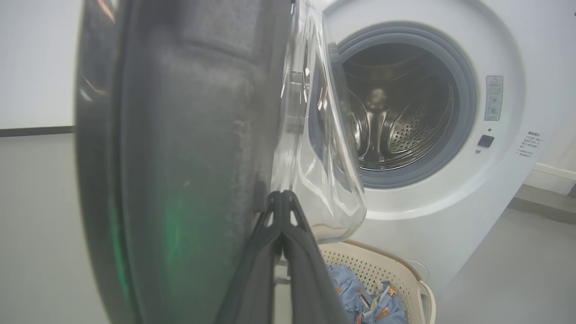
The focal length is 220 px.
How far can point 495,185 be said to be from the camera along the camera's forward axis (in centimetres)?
40.9

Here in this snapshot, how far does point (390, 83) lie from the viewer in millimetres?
680

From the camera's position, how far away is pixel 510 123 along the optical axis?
0.38 metres

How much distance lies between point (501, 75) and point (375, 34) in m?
0.22

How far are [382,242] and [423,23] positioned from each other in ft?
1.55

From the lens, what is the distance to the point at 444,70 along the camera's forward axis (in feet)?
1.26

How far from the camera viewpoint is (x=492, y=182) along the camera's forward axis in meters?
0.41

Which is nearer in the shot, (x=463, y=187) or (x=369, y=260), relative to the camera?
(x=463, y=187)

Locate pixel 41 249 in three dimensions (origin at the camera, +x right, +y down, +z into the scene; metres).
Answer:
(-0.646, 0.240, 0.547)

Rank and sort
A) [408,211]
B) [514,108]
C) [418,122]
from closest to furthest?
[514,108] < [408,211] < [418,122]

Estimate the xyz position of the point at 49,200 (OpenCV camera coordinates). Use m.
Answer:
(-0.781, 0.140, 0.693)

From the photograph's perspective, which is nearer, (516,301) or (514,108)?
(514,108)

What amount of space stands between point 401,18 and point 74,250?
3.025ft

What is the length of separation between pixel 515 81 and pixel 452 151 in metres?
0.15

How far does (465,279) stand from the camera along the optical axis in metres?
0.65

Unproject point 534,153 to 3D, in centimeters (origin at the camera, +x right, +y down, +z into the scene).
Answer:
(43.5, -0.8, 36.8)

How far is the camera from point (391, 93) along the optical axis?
695 mm

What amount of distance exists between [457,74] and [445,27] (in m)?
0.08

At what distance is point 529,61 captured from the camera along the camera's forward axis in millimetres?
324

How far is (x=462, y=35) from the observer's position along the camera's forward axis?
35.2cm

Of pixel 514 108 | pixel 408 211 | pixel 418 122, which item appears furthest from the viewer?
pixel 418 122

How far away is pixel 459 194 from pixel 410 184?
93 millimetres

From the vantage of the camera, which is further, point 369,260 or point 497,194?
point 369,260
